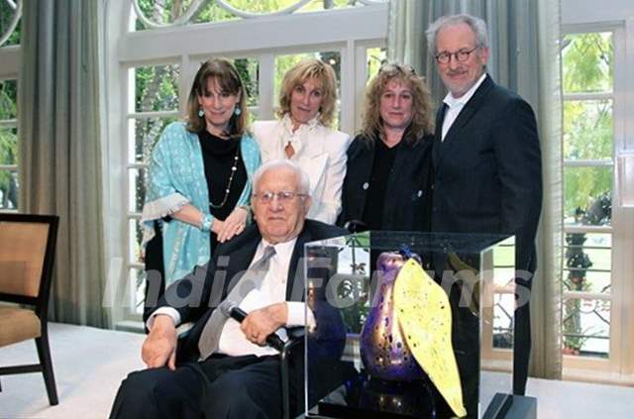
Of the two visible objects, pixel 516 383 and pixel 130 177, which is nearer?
pixel 516 383

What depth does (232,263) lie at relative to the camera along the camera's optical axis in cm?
205

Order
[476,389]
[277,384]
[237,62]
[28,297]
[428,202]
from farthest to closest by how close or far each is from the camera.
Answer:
[237,62] → [28,297] → [428,202] → [277,384] → [476,389]

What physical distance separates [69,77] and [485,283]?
354cm

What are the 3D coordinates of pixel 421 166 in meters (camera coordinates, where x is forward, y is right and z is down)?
(2.33, 0.38, -0.15)

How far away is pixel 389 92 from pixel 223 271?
2.98ft

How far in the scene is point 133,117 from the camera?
14.2 ft

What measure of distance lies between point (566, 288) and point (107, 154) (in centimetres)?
287

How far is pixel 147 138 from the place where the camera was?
4348mm

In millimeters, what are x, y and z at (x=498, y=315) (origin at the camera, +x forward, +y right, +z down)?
(1429, 401, 234)

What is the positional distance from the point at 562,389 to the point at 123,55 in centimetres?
329

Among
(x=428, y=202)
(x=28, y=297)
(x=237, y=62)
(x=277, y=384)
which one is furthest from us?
(x=237, y=62)

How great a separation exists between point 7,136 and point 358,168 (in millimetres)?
3372

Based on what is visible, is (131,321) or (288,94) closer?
(288,94)

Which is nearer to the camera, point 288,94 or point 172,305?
point 172,305

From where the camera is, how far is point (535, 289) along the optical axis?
10.1ft

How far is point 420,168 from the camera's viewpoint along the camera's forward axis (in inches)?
91.7

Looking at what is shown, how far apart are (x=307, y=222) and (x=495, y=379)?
84 centimetres

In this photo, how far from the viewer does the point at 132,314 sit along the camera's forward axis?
4406 mm

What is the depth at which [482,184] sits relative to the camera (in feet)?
6.77

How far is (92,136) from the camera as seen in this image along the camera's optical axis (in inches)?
162

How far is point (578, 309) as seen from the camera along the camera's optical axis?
330 centimetres

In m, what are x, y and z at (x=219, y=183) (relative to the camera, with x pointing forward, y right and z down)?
(2.50, -0.38, -0.10)
